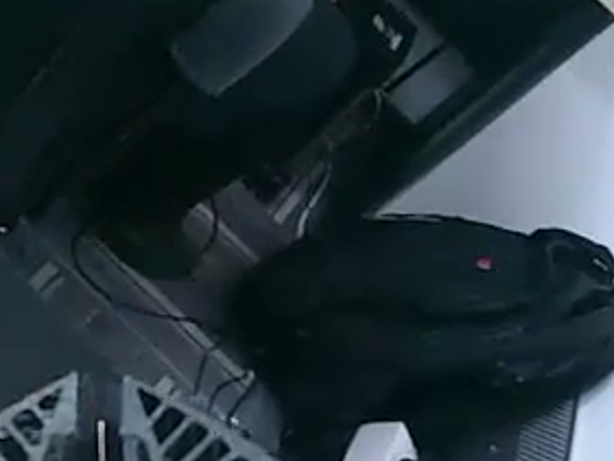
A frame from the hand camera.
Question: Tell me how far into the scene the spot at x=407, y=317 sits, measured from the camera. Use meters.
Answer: 1.258 m

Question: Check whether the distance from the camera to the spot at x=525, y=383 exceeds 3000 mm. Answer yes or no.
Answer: no

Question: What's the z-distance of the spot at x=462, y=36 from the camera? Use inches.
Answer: 53.9 in

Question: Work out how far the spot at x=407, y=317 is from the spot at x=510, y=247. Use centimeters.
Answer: 16.3 cm

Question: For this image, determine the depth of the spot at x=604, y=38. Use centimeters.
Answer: 142.7 cm

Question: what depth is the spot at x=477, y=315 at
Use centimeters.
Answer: 124.1 cm

